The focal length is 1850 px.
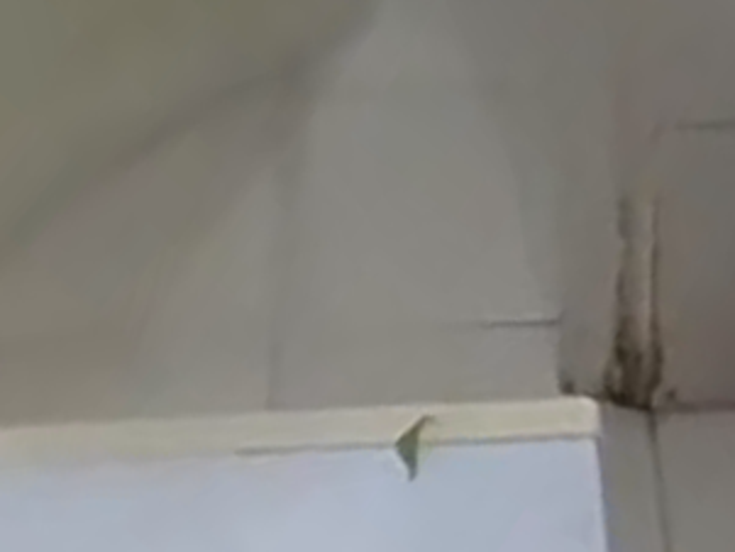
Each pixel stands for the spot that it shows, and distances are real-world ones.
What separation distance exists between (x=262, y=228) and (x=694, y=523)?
0.717m

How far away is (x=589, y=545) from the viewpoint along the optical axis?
735mm

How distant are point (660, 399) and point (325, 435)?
1161mm

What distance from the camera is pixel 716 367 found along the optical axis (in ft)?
6.063

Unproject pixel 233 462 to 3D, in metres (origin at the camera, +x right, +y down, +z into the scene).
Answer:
(-0.054, 0.075, 0.758)

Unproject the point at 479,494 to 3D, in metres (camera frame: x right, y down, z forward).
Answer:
(0.046, 0.088, 0.752)

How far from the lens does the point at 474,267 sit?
196.2cm

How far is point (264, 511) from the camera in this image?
2.415 ft

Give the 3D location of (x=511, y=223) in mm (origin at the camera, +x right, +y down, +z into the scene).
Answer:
(148, -54, 1890)

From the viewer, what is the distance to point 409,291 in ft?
6.612

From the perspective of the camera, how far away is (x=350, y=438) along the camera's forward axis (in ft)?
2.535

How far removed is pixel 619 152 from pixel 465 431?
96.8 cm

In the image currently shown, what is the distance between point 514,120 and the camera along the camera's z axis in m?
1.781

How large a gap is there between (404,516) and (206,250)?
167.5cm

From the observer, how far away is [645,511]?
6.196 feet

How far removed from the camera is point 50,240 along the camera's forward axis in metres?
2.452
